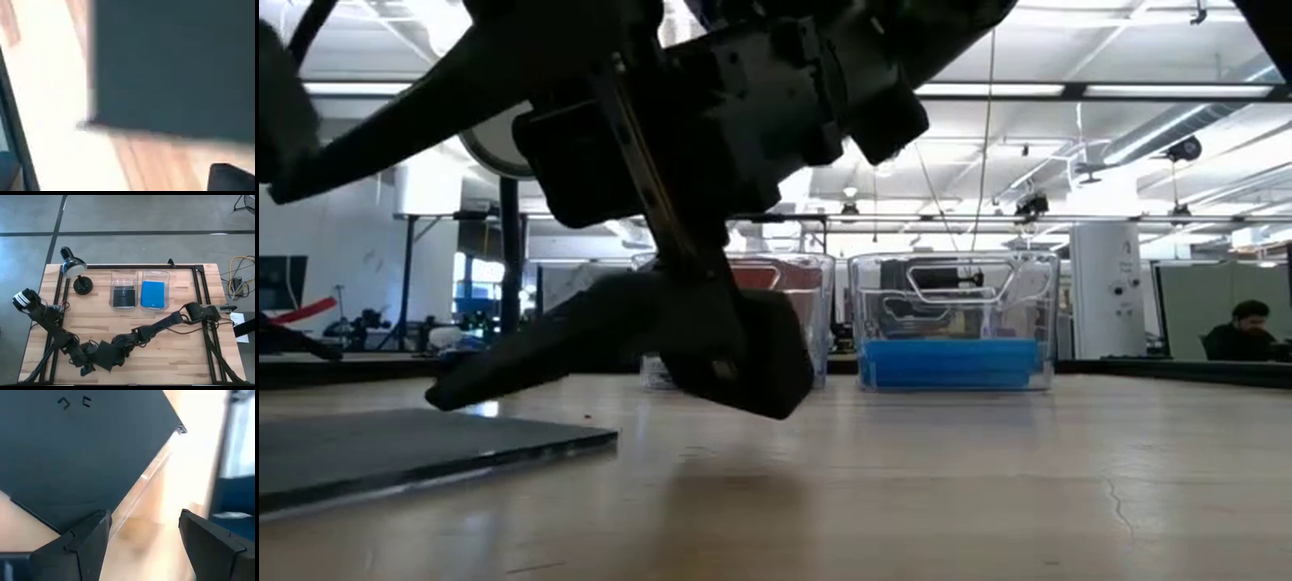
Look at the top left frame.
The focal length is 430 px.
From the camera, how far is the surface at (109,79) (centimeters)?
Measured from the camera, the surface at (109,79) is 17.4 cm away.
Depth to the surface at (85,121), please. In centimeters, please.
The surface at (85,121) has a depth from the camera of 18.7 cm.
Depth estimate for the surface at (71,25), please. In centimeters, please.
The range from the camera to the surface at (71,25) is 19.1 cm.
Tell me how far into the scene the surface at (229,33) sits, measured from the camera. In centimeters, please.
The surface at (229,33) has a depth from the camera of 13.5 cm.
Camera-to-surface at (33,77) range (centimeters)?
Along the camera's viewing axis, the surface at (33,77) is 21.6 cm out.
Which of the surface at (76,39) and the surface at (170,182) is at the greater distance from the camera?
Given the surface at (76,39) and the surface at (170,182), the farther one from the lens is the surface at (76,39).
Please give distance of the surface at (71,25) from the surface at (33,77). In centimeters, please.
A straight line from the surface at (71,25) to the surface at (33,77) would be 3.9 cm long.
